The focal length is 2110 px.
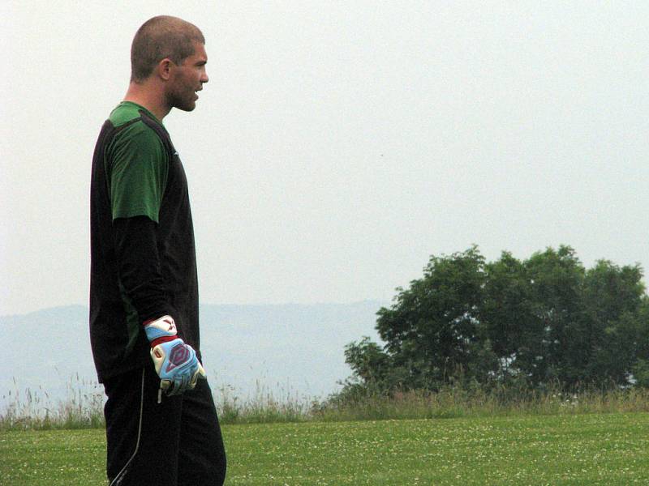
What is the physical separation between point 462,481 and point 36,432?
13.1 metres

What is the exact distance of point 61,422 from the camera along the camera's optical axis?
100 ft

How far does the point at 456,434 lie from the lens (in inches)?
985

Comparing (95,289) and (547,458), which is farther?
(547,458)

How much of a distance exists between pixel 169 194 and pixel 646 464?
12.8m

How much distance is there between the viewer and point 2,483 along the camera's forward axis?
59.9 feet

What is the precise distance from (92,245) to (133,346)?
0.46 m

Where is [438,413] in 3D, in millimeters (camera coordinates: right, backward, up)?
(1724, -31859, -2584)

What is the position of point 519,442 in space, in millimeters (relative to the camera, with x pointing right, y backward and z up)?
(2134, -23031, -2187)

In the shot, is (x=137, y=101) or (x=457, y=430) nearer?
(x=137, y=101)

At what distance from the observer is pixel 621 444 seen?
895 inches

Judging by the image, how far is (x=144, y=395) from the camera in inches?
267

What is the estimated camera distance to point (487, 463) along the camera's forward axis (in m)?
19.4

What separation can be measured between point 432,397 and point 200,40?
26386mm

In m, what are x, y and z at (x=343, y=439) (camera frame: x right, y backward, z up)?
(0.22, -24.17, -2.26)

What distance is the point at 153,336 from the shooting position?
256 inches

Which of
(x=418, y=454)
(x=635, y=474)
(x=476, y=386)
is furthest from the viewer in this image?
(x=476, y=386)

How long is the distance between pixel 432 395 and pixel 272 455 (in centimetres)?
1235

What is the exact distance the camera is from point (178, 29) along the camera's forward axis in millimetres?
7008

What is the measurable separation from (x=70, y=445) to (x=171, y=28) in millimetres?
17646

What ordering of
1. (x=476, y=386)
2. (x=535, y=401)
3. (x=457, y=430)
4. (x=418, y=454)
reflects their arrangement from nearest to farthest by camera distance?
(x=418, y=454), (x=457, y=430), (x=535, y=401), (x=476, y=386)

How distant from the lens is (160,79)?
23.2 feet

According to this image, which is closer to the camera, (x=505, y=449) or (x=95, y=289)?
(x=95, y=289)
